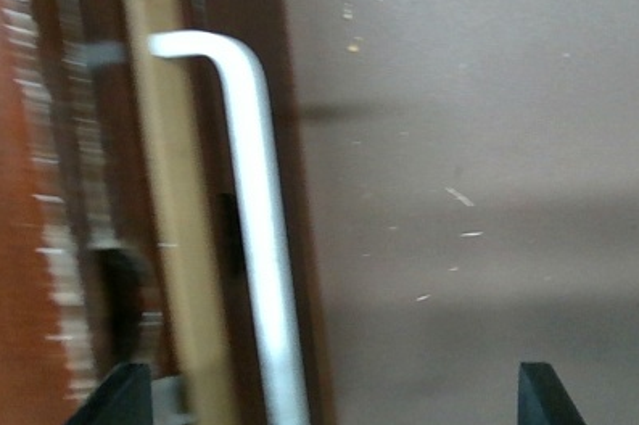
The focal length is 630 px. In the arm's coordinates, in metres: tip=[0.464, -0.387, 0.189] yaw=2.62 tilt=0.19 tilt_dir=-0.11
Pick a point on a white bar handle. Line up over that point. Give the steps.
White bar handle: pixel (266, 240)
Going straight down, the gripper lands at: (419, 200)
Offset right in the image ≈ -0.032 m
Offset up in the image ≈ 0.025 m (measured parallel to the ground, though from here the point appears below the landing spot)
Image right, in the arm's axes = (cos(yaw), sin(yaw)) = (cos(2.62), sin(2.62)) = (-0.867, 0.498)
Image up, in the arm's axes = (-sin(yaw), cos(yaw)) = (-0.498, -0.867)
Move = offset right × image right + offset up × image up = -0.032 × (-0.867, 0.498) + 0.025 × (-0.498, -0.867) = (0.015, -0.038) m
New position = tip + move = (0.464, -0.387) + (0.015, -0.038) = (0.479, -0.425) m
Distance to move = √(0.015² + (-0.038)²) = 0.041 m
Lined up before moving (within 0.02 m)? 0.041 ≥ 0.02, so no
